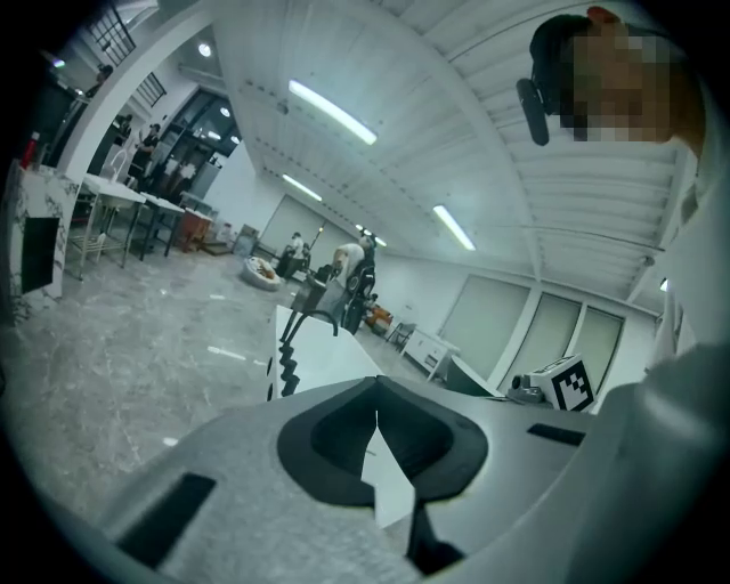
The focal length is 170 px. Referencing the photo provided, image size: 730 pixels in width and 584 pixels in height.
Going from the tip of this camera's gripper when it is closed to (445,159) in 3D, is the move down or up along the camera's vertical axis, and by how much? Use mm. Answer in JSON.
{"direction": "up", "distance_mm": 1726}

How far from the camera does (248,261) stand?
10.162 feet

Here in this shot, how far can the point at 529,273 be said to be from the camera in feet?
8.870

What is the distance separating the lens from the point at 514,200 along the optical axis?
62.62 inches

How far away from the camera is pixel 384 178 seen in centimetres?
274.9

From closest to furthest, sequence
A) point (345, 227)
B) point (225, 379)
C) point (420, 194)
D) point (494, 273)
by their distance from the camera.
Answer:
point (225, 379) → point (420, 194) → point (494, 273) → point (345, 227)

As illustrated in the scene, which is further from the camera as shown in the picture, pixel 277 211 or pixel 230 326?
pixel 277 211

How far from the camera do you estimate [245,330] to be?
164.7 cm

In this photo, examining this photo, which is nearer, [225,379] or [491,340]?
[225,379]

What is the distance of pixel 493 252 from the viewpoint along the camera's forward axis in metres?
3.000

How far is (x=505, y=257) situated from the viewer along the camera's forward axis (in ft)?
9.376

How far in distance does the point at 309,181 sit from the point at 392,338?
495.7cm

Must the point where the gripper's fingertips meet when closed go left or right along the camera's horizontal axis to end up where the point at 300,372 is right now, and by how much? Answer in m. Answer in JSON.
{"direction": "left", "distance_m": 0.619}

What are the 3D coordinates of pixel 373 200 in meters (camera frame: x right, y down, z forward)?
(0.057, -2.150, 3.714)

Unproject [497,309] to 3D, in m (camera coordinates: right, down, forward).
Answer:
(2.652, 0.351, 3.143)

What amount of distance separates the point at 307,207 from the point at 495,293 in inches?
242.28

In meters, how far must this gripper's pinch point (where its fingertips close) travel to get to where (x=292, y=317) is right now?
0.889

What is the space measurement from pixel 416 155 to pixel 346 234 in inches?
181.30

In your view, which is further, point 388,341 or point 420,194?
point 388,341

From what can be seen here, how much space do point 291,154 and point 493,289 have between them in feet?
18.234

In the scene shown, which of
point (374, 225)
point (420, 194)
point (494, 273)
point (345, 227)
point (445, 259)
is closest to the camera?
point (420, 194)

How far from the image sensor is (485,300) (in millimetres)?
3451

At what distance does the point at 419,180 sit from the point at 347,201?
8.549 feet

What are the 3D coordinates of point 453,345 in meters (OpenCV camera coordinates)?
(1.869, 1.187, 3.629)

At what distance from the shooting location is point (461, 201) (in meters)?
2.300

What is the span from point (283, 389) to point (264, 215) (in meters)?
6.217

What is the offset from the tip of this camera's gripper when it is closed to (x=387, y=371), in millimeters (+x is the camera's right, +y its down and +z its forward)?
(264, 1267, 2643)
